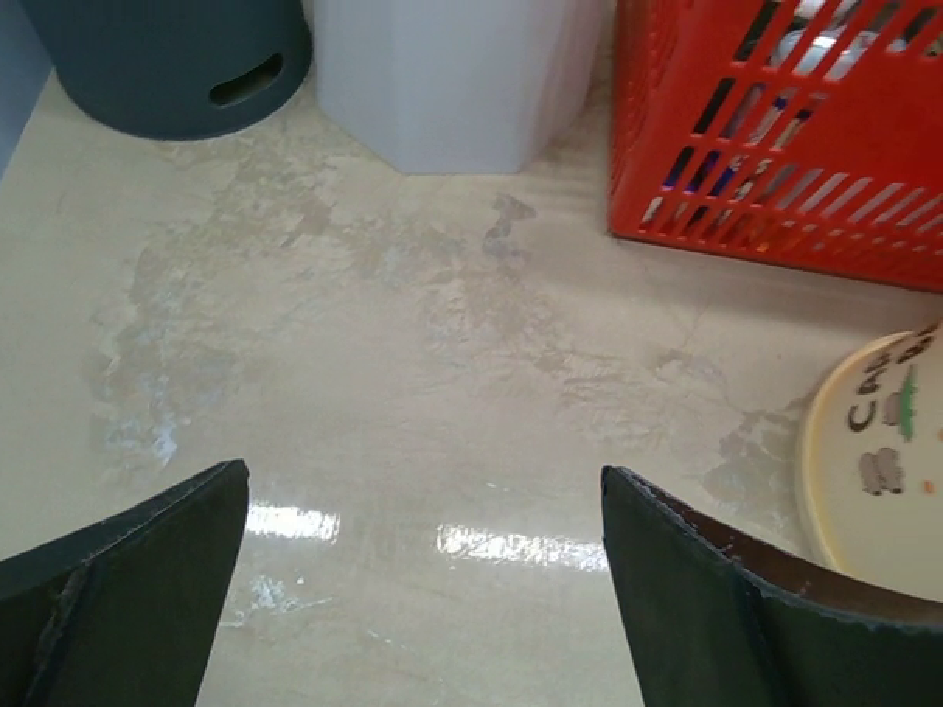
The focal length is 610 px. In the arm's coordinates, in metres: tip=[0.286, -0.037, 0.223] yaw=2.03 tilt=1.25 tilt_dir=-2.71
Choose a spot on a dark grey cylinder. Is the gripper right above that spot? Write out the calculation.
Dark grey cylinder: at (157, 69)
Where the gripper would land: (408, 570)
Error right in the image ≈ -0.171 m
Error up in the image ≈ 0.300 m
Image right, in the arm's axes = (cos(yaw), sin(yaw)) = (cos(2.03), sin(2.03)) = (-0.443, 0.896)
Image up, in the arm's axes = (-sin(yaw), cos(yaw)) = (-0.896, -0.443)
Move = error right * image right + error up * image up = -0.171 * (-0.443, 0.896) + 0.300 * (-0.896, -0.443) = (-0.193, -0.286) m
Target = tip + move = (0.286, -0.037) + (-0.193, -0.286) = (0.093, -0.323) m
Distance to move = sqrt((-0.193)^2 + (-0.286)^2) = 0.345 m
Lined up (within 0.02 m)? 0.345 >= 0.02, so no
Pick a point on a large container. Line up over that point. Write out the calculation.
Large container: at (457, 86)
Where the gripper would land: (408, 570)
Error right in the image ≈ 0.022 m
Error up in the image ≈ 0.281 m
Image right, in the arm's axes = (cos(yaw), sin(yaw)) = (cos(2.03), sin(2.03)) = (-0.443, 0.896)
Image up, in the arm's axes = (-sin(yaw), cos(yaw)) = (-0.896, -0.443)
Move = error right * image right + error up * image up = 0.022 * (-0.443, 0.896) + 0.281 * (-0.896, -0.443) = (-0.262, -0.105) m
Target = tip + move = (0.286, -0.037) + (-0.262, -0.105) = (0.024, -0.142) m
Distance to move = sqrt((-0.262)^2 + (-0.105)^2) = 0.282 m
Lined up already (within 0.02 m)? 0.282 >= 0.02, so no
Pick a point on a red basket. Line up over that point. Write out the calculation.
Red basket: at (748, 159)
Where the gripper would land: (408, 570)
Error right in the image ≈ 0.181 m
Error up in the image ≈ 0.208 m
Image right, in the arm's axes = (cos(yaw), sin(yaw)) = (cos(2.03), sin(2.03)) = (-0.443, 0.896)
Image up, in the arm's axes = (-sin(yaw), cos(yaw)) = (-0.896, -0.443)
Move = error right * image right + error up * image up = 0.181 * (-0.443, 0.896) + 0.208 * (-0.896, -0.443) = (-0.267, 0.070) m
Target = tip + move = (0.286, -0.037) + (-0.267, 0.070) = (0.019, 0.033) m
Distance to move = sqrt((-0.267)^2 + 0.070^2) = 0.276 m
Lined up already (within 0.02 m)? 0.276 >= 0.02, so no
